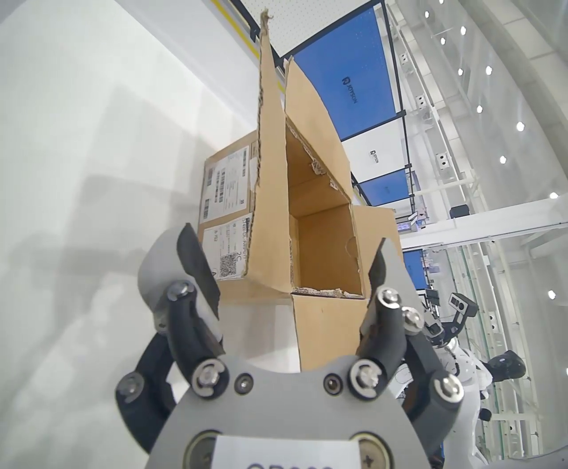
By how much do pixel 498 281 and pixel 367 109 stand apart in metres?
6.883

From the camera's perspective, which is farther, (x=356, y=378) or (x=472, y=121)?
(x=472, y=121)

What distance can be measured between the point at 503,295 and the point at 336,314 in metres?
8.572

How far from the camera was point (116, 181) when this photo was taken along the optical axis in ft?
0.773

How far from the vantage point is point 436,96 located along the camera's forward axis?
5994 millimetres

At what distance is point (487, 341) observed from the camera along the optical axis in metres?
5.831

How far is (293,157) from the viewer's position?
0.361 m

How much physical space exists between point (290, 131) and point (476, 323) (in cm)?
852.8

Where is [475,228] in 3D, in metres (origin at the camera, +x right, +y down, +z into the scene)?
(4.899, -0.152, 5.382)

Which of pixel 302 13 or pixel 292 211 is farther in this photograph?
pixel 302 13

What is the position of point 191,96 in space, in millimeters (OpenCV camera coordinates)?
(-169, -238, 353)

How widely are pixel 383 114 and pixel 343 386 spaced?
3.419 metres

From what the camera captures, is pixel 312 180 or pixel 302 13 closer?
pixel 312 180

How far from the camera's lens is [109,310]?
207 millimetres

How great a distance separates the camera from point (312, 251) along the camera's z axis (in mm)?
557

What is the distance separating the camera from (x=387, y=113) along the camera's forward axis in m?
2.776

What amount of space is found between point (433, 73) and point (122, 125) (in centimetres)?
863.9

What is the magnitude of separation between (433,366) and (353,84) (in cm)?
297.4

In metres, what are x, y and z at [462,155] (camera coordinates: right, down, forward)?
(4.934, -2.261, 5.806)

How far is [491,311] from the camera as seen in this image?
5.886 metres

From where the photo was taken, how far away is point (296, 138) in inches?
12.68

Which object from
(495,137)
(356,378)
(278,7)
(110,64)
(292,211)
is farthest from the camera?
(495,137)

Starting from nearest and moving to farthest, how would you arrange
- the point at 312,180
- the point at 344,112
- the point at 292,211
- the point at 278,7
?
the point at 312,180 < the point at 292,211 < the point at 278,7 < the point at 344,112
